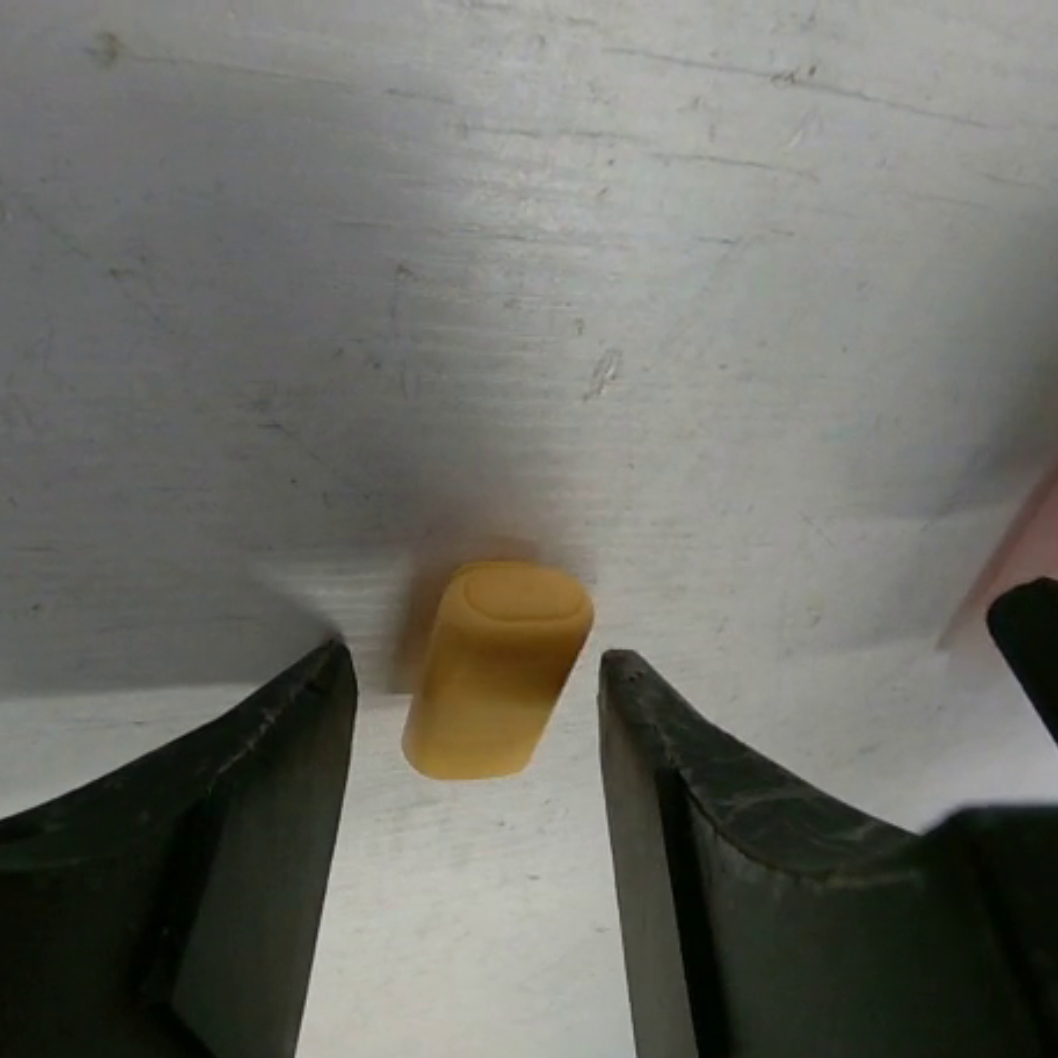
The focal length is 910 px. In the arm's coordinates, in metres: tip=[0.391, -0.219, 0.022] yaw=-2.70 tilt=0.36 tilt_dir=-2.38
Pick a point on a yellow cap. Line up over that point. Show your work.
Yellow cap: at (513, 620)
Going straight down, the gripper lands at: (471, 668)
Error right in the picture ≈ 0.005 m
Error up in the picture ≈ 0.017 m
Picture right, in the arm's axes = (cos(yaw), sin(yaw)) = (cos(-2.70), sin(-2.70)) = (-0.904, -0.427)
Picture up, in the arm's axes = (-sin(yaw), cos(yaw)) = (0.427, -0.904)
Move = error right × picture right + error up × picture up = 0.005 × (-0.904, -0.427) + 0.017 × (0.427, -0.904) = (0.003, -0.018) m
Target = tip + move = (0.391, -0.219) + (0.003, -0.018) = (0.394, -0.237) m
Length of the move = √(0.003² + (-0.018)²) = 0.018 m
Lined up already (within 0.02 m)? 0.018 < 0.02, so yes
